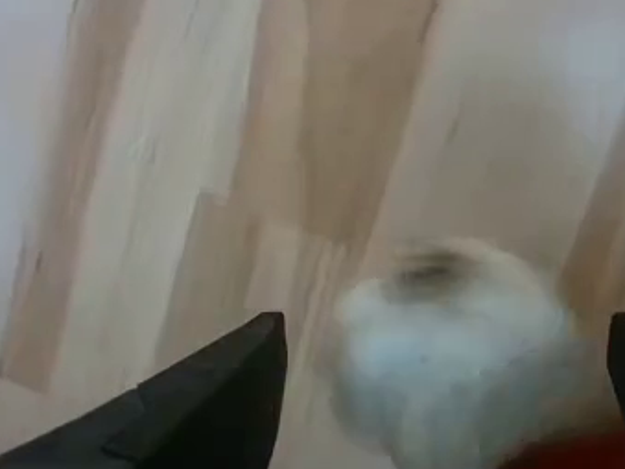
Give me the range from the camera to the white garlic bulb at (456, 359).
A. 0.125 m B. 0.062 m C. 0.251 m D. 0.031 m

A

Find the depth of the point at (482, 377).
A. 0.058 m B. 0.027 m C. 0.124 m D. 0.013 m

C

Checking: how far is the point at (502, 381) from my camera right now?
A. 0.124 m B. 0.081 m

A

What distance separates the point at (502, 381) from the white garlic bulb at (456, 359)?

0.011 m

What is the distance between the point at (482, 377) and the point at (220, 281), measured point to point?
A. 0.294 m B. 0.141 m C. 0.614 m D. 0.068 m

D

What's the straight distance from the point at (554, 255) over to the point at (207, 109)?
A. 0.021 m B. 0.087 m C. 0.179 m D. 0.043 m

B

the depth at the point at (554, 255)?
A. 0.087 m B. 0.127 m C. 0.185 m

B

